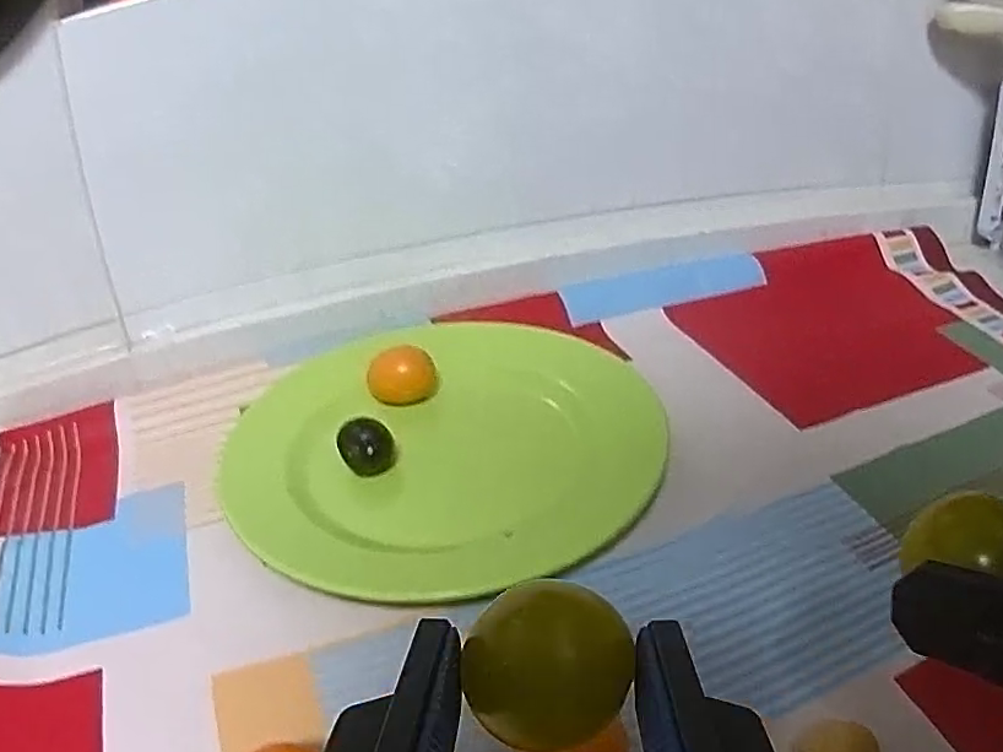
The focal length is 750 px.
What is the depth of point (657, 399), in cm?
37.6
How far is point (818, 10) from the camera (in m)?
0.46
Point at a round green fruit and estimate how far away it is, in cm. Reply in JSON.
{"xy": [552, 660], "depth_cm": 11.2}
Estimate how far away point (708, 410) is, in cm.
40.6
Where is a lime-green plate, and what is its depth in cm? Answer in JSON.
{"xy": [531, 461], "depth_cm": 36.6}
